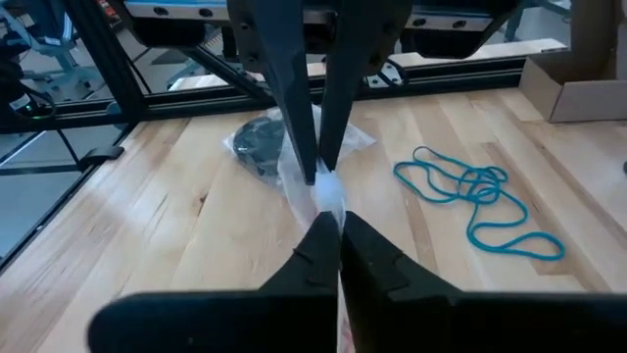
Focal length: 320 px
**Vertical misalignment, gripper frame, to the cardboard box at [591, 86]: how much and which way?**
2.3 cm up

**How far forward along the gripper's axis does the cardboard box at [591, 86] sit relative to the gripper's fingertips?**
28.1 cm

